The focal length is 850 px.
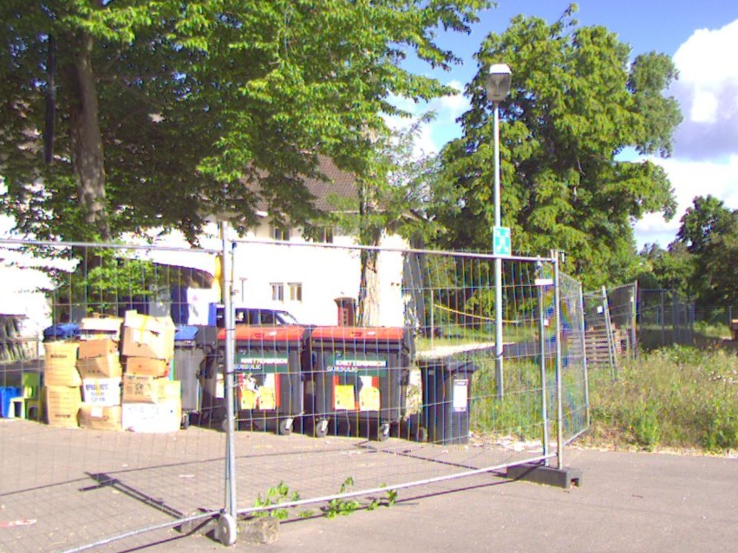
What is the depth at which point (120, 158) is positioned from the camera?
1591cm

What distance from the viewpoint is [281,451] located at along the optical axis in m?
9.51

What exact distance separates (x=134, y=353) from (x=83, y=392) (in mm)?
969

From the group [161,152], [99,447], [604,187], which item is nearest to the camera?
[99,447]

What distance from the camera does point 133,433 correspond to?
1112 cm

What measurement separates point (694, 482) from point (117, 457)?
5766 mm

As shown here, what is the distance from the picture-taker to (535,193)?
46.4 m

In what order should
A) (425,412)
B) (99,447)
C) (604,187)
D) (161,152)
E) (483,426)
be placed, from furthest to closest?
(604,187), (161,152), (483,426), (425,412), (99,447)

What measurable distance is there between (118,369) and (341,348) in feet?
10.7

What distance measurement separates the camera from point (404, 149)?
21.9 m

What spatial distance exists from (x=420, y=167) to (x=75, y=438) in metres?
11.9

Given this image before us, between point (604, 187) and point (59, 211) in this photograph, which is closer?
point (59, 211)

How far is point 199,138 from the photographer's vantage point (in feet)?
50.8

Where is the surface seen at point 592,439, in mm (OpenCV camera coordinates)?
(2811, 1987, 10954)

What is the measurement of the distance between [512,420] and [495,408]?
0.33 metres

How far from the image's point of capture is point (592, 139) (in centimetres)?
4899

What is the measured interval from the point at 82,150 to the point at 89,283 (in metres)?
2.08

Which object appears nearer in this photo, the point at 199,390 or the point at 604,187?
the point at 199,390

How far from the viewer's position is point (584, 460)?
9.28 m

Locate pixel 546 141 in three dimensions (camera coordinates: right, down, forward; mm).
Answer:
(10381, -7638, 51587)

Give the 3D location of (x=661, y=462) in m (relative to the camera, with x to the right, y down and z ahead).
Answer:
(3.11, 1.92, 9.32)

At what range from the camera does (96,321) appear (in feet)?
38.5

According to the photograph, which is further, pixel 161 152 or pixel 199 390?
pixel 161 152
